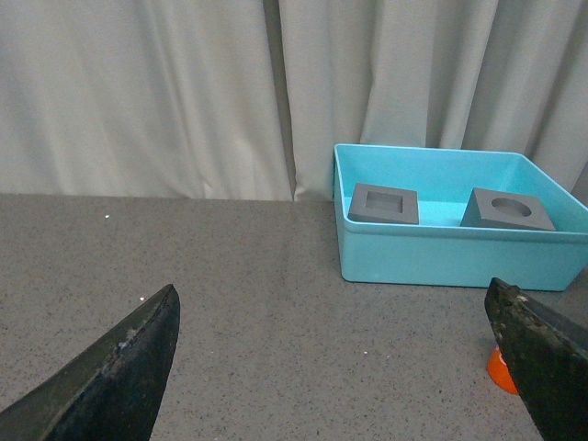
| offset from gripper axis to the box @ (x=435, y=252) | right by 0.164 m, then down by 0.183 m |
